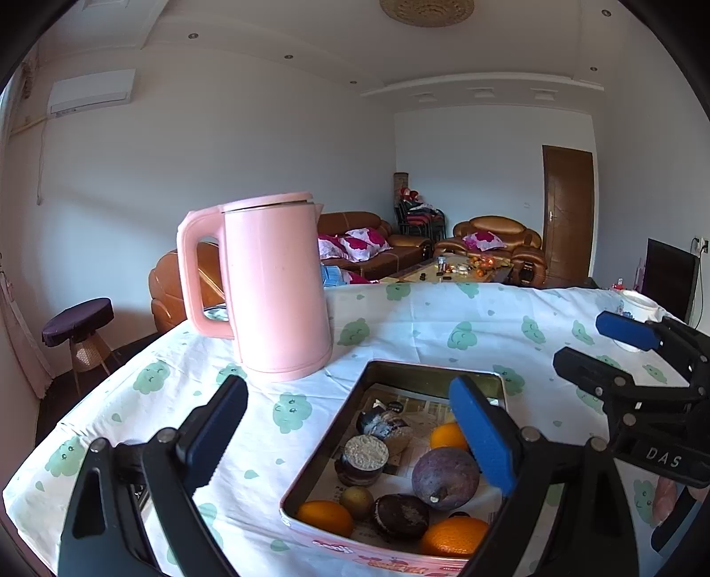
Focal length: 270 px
How distant is the surface at (461,468) from the pink rectangular tin located at (444,371)? Measure in centimetres. Number only.
13.0
From where the camera stands, is the pink rectangular tin located at (444,371) or the purple passion fruit located at (444,477) closer?
purple passion fruit
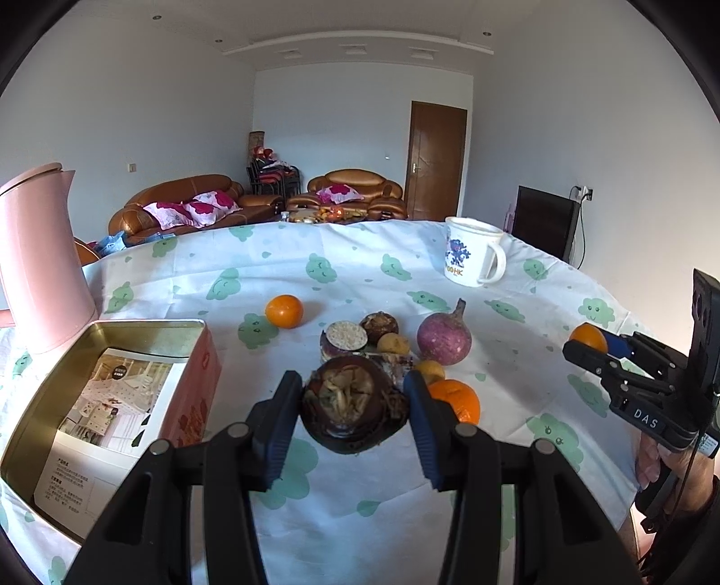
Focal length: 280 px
How distant is the worktop located at (360,518) from the open pink tin located at (198,392)? Measure in centimetres. Number only.
13.6
From where the camera stands, is the worktop located at (360,518) or the open pink tin located at (198,392) closer?
worktop
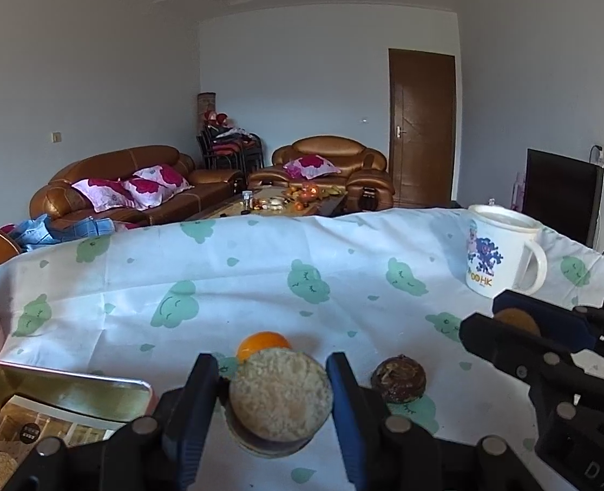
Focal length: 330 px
How distant is the dark brown wrinkled fruit located at (398,378) from the surface at (455,106)? Measure in centimetres. Number only.
447.6
From where the camera stands, is the surface at (471,181) or the dark brown wrinkled fruit located at (398,378) closer?
dark brown wrinkled fruit located at (398,378)
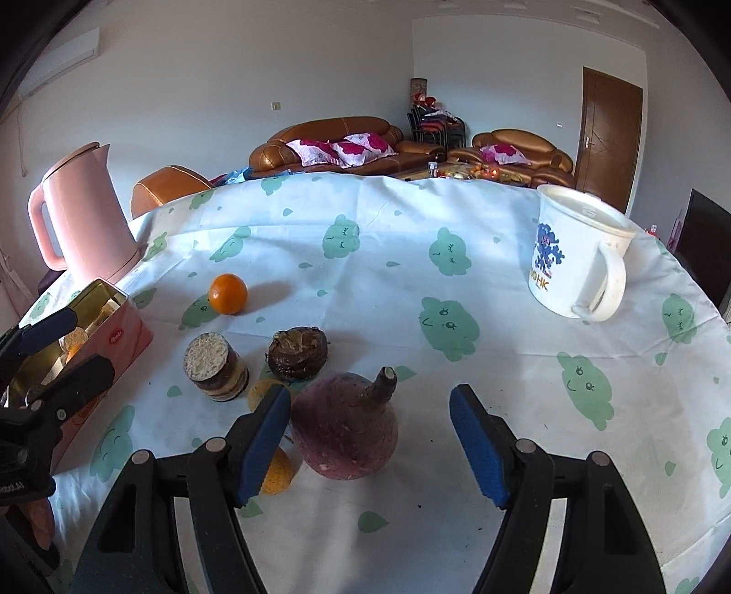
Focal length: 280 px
How distant is the cloth located at (410,283) from the purple round root located at (347,429)? Measure in centimetres. Number only.
16.9
From where the camera stands, is the purple round root located at (347,429) or the surface at (245,125) closer?
purple round root located at (347,429)
